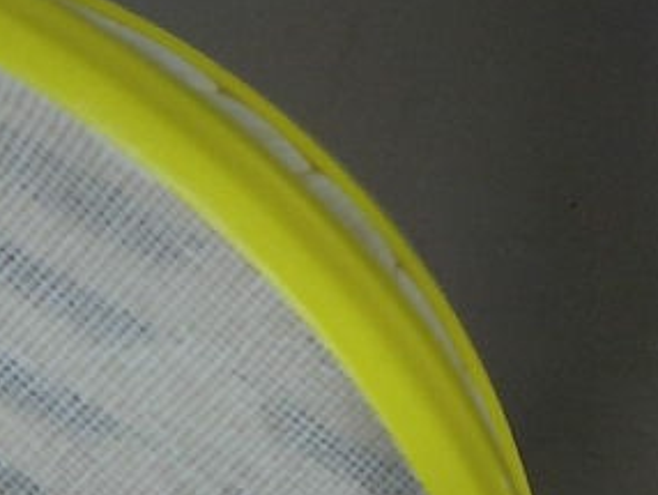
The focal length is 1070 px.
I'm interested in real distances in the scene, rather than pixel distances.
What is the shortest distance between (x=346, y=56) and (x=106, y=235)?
16.5 centimetres

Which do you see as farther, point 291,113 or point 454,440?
point 291,113

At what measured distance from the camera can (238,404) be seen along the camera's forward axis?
0.486ft

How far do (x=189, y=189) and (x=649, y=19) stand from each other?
21.9 cm

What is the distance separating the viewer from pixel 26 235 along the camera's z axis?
0.483 feet

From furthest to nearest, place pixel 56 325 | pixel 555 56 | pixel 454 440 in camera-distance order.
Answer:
pixel 555 56
pixel 56 325
pixel 454 440

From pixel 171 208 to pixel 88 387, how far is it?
0.030m

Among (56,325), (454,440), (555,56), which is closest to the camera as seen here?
(454,440)

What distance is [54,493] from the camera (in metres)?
0.158

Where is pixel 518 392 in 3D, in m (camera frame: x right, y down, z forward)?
(0.054, 0.041, 0.301)

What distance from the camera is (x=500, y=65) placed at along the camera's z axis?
29.7 cm

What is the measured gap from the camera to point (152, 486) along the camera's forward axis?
0.154 m

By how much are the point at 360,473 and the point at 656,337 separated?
178mm

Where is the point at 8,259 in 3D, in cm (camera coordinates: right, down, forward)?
(-4.2, 0.2, 14.9)

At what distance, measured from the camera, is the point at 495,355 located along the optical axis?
0.988ft

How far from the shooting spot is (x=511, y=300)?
0.300m

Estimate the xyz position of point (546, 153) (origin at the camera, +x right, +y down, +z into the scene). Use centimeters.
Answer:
(6.1, -2.7, 29.7)

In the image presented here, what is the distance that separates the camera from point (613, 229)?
298mm

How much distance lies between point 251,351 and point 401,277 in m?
0.035

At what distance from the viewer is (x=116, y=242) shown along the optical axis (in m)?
0.145

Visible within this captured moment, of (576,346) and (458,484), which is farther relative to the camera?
(576,346)
